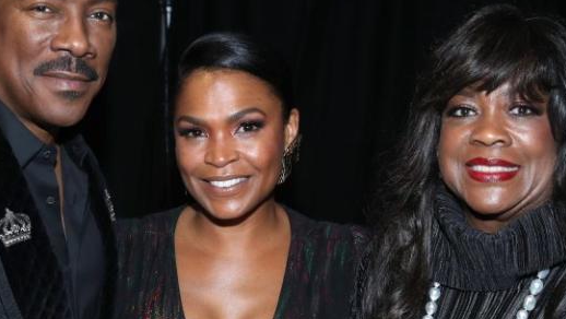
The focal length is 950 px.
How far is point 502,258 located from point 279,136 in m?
0.61

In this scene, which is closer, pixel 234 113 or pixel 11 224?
pixel 11 224

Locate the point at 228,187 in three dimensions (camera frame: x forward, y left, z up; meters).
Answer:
(2.11, 0.12, -0.06)

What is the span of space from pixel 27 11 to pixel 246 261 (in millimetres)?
737

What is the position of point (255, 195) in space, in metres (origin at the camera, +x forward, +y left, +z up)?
(2.13, 0.06, -0.08)

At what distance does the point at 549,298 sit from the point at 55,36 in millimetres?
1059

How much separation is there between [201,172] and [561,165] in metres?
0.76

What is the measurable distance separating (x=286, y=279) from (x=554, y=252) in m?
0.61

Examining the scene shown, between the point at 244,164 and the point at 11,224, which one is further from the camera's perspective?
the point at 244,164

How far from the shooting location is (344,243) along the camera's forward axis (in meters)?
2.19

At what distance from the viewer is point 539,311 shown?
5.83 feet

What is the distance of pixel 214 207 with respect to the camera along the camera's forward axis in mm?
2116

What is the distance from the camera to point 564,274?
1771 millimetres

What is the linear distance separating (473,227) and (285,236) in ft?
1.57

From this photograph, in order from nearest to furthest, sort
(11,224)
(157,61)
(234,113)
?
(11,224) → (234,113) → (157,61)

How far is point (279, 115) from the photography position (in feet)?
7.14

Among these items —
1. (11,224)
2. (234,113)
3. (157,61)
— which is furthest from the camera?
(157,61)

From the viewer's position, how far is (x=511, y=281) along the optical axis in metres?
1.81

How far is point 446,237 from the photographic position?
6.39 feet

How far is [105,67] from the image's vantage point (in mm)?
1947

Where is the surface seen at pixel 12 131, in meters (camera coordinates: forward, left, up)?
(1.84, 0.53, 0.05)

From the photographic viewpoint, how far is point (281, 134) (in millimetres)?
2190
